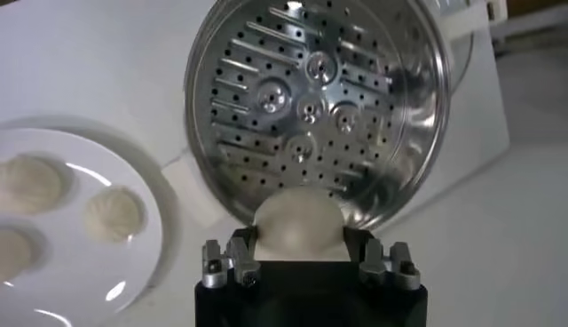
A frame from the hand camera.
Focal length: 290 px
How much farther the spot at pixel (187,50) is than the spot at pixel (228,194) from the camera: 5.6 inches.
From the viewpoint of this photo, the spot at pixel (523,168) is 26.4 inches away.
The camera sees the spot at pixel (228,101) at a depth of 13.4 inches.
